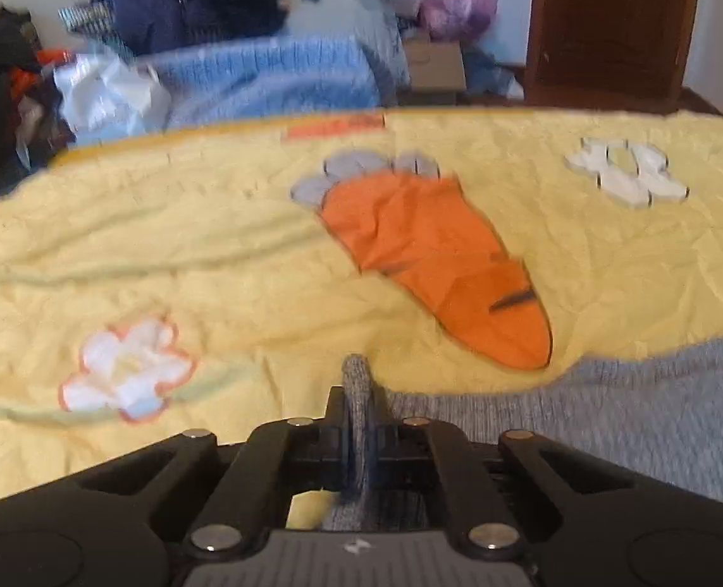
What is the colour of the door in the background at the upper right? The door is brown.
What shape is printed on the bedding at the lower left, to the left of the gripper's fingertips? A white flower with a reddish outline is printed there.
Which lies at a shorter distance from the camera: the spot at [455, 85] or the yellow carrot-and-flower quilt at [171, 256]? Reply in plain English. The yellow carrot-and-flower quilt at [171, 256] is closest.
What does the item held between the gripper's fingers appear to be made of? Knitted fabric
